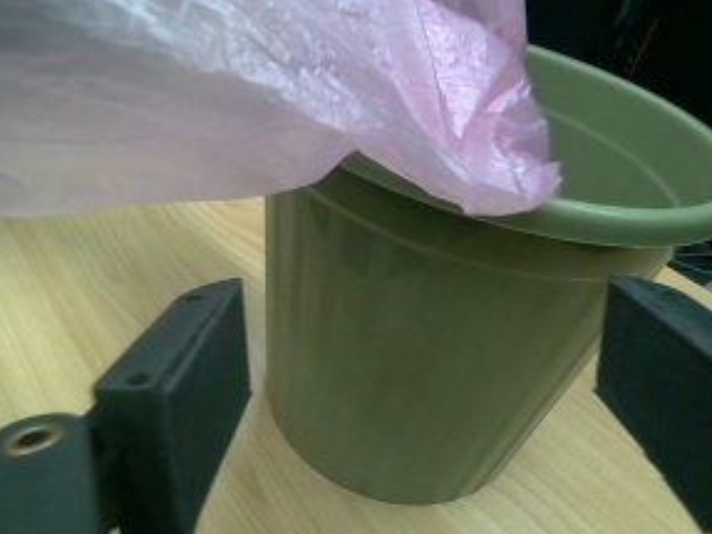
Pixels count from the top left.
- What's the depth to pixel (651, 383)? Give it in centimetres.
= 8.2
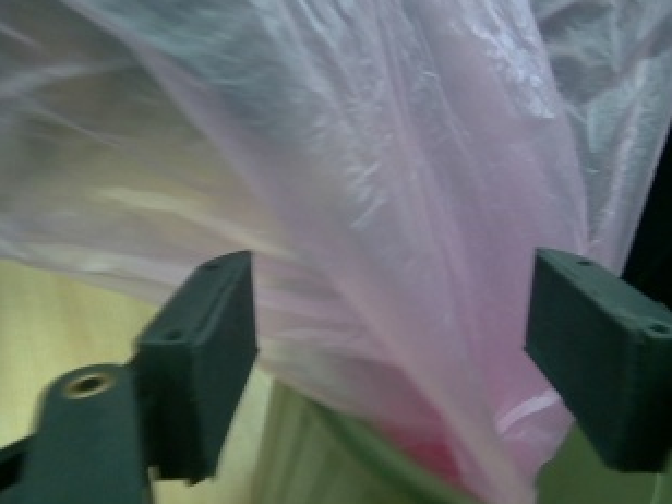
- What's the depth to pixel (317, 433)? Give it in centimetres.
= 19.1
